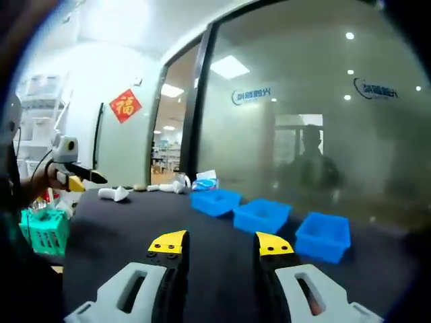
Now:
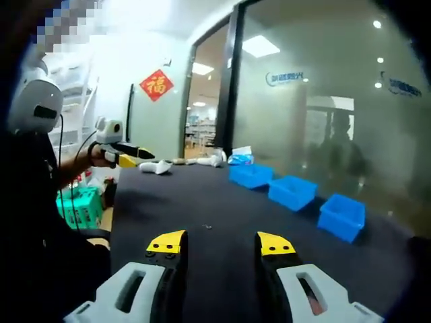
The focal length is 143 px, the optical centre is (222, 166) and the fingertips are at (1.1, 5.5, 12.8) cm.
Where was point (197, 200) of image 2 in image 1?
[154, 233]
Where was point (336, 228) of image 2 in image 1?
[317, 252]
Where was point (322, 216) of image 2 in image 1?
[299, 241]
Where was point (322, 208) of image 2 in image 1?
[298, 233]
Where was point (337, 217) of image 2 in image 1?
[316, 239]
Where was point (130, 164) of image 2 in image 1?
[79, 188]
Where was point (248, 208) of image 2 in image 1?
[211, 241]
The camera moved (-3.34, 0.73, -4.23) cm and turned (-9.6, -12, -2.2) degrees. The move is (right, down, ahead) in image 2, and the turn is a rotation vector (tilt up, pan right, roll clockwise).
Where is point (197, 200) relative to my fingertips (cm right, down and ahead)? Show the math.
Match in image 1: (154, 233)
Lens distortion: too large to triangulate
Depth ≈ 36.6 cm
Right of the camera ≈ -6.5 cm
Down from the camera ≈ 9.2 cm
Offset = (right, down, depth) - fingertips = (-6.5, 9.2, 36.6) - (1.1, 5.5, 12.8) = (-7.6, 3.7, 23.8) cm
Is that point where the fingertips would close? no
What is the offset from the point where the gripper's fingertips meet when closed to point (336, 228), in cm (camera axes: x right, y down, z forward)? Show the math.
Match in image 1: (317, 252)
Lens distortion: too large to triangulate
Depth ≈ 21.7 cm
Right of the camera ≈ 25.2 cm
Down from the camera ≈ 13.8 cm
Offset = (right, down, depth) - fingertips = (25.2, 13.8, 21.7) - (1.1, 5.5, 12.8) = (24.1, 8.3, 8.9) cm
Is that point where the fingertips would close? no
